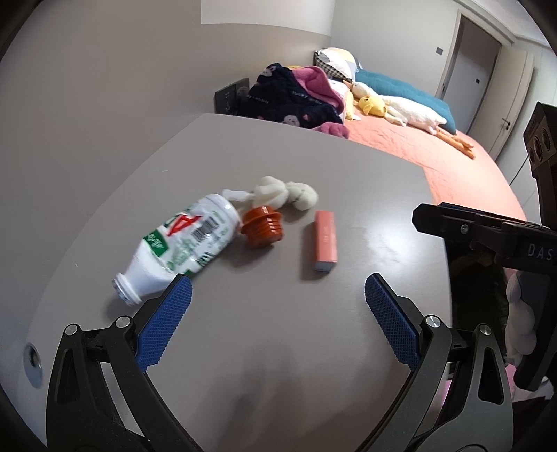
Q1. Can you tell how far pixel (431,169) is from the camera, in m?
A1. It's about 0.901 m away.

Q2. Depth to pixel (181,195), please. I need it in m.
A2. 0.263 m from the camera.

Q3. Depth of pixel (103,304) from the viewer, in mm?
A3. Around 158 mm.

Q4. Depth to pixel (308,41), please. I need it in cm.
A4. Somewhere near 102.0 cm.

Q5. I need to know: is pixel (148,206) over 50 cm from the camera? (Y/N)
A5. N

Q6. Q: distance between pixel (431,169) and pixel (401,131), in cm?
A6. They're about 38.4 cm apart.

